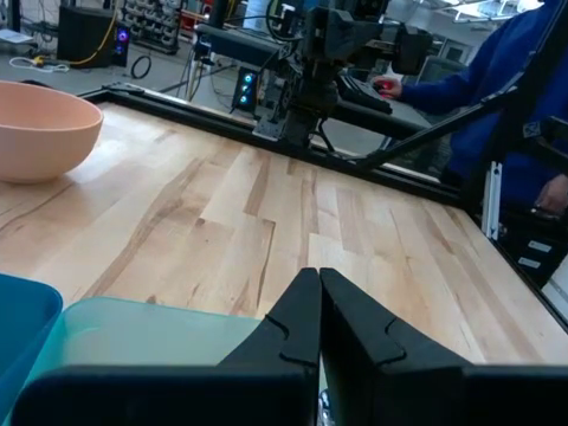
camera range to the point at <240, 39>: 113 cm
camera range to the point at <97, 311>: 19 cm
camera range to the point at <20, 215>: 35 cm
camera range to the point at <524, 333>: 42 cm
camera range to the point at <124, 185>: 45 cm
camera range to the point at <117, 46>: 471 cm
